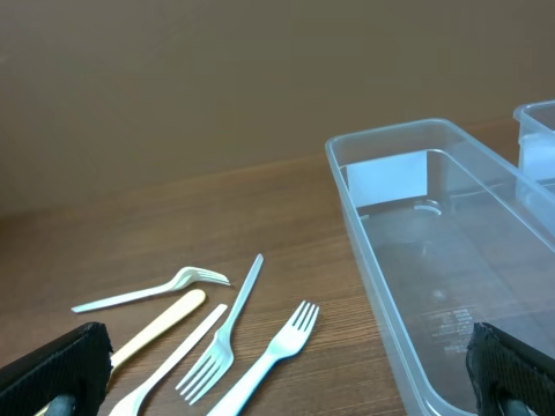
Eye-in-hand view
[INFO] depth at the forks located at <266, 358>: 29.1 centimetres.
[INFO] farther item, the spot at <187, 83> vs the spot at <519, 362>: The spot at <187, 83>.
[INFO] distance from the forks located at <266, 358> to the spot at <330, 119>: 40.4 centimetres.
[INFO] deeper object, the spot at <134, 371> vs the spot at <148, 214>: The spot at <148, 214>.
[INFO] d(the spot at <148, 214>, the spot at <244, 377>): 33.9 centimetres.
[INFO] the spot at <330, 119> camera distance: 58.9 centimetres.
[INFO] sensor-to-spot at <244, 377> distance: 28.0 centimetres.
